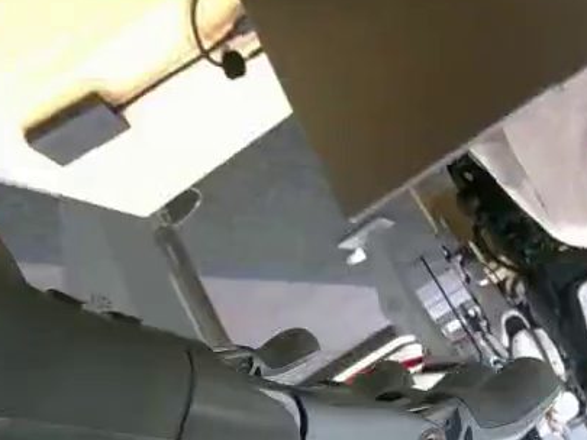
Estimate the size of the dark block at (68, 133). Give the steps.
Physical size ≈ 7.4 cm
Endpoints: (38, 151), (118, 107)
Size in pixels = sqrt((118 - 38)^2 + (151 - 107)^2) = 91 px
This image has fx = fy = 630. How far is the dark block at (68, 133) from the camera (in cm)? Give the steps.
Depth = focal length * physical size / size in pixels = 630 * 7.4 / 91 = 51.2 cm
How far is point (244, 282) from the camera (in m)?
3.506
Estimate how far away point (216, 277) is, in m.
3.201
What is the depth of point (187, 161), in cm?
66.9
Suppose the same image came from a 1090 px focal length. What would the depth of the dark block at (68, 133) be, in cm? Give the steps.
Depth = focal length * physical size / size in pixels = 1090 * 7.4 / 91 = 88.6 cm
